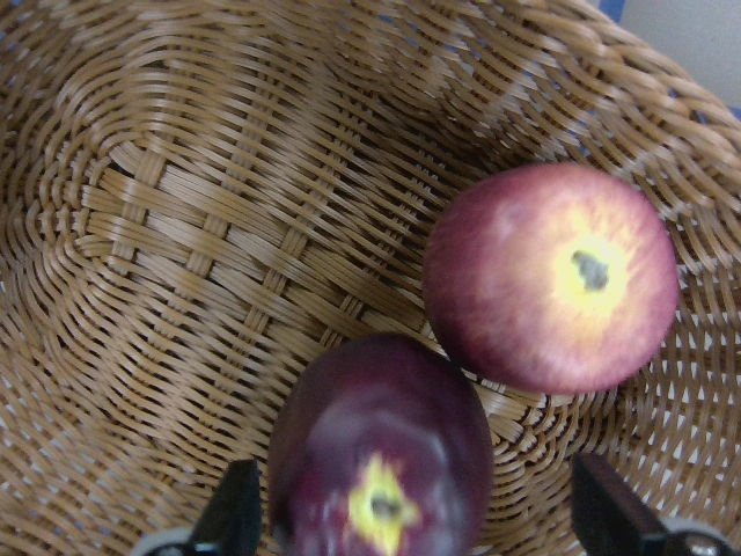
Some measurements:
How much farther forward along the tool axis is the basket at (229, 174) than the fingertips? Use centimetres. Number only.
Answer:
5.9
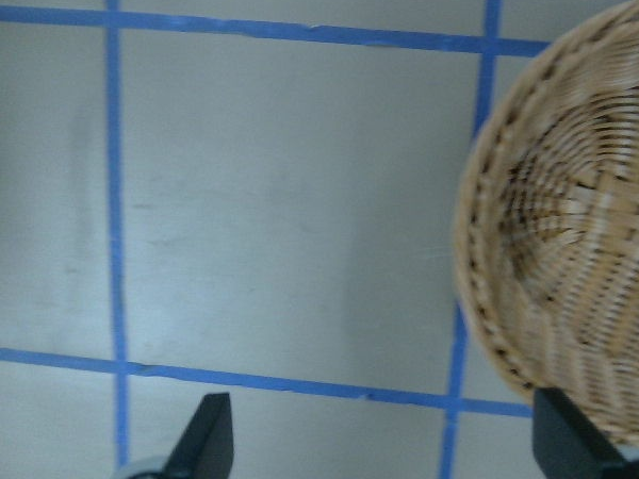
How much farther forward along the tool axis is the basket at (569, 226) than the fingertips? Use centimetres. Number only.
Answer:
14.5
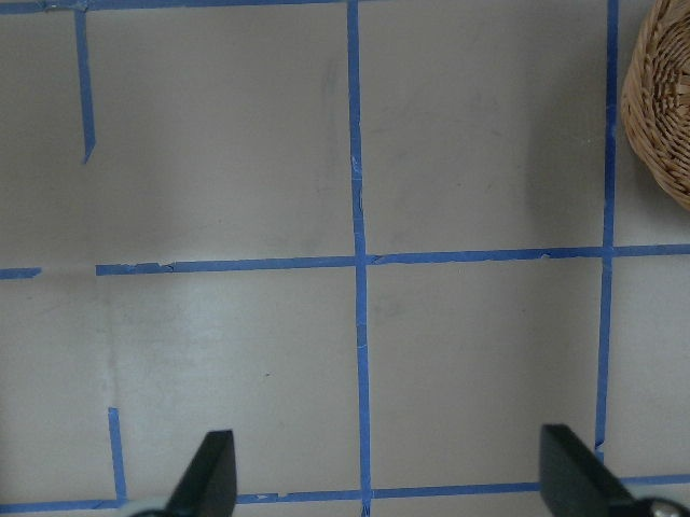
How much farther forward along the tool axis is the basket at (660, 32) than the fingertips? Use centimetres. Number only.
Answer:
24.8
